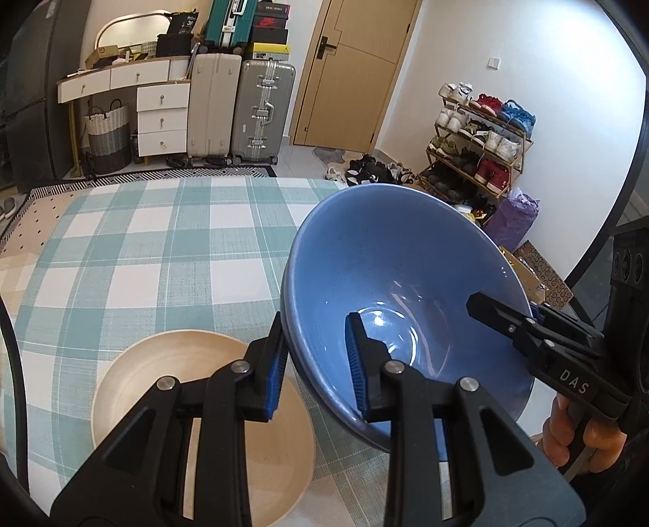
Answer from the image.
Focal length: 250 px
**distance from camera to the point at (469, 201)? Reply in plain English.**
The range from the camera to the point at (469, 201) is 1696 millimeters.

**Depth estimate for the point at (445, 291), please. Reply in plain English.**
Looking through the camera, the point at (445, 291) is about 198 millimeters away.

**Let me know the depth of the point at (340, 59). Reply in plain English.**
The distance between the lens and the point at (340, 59) is 1998 millimeters.

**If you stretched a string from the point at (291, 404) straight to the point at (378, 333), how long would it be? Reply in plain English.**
The 3D distance between the point at (291, 404) and the point at (378, 333) comes to 128 millimeters.

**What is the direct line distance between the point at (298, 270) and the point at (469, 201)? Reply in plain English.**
The direct distance between the point at (298, 270) and the point at (469, 201) works out to 2044 millimeters.

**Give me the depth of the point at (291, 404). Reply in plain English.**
The distance between the lens and the point at (291, 404) is 227 millimeters.

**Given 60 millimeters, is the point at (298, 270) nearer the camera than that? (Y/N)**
N

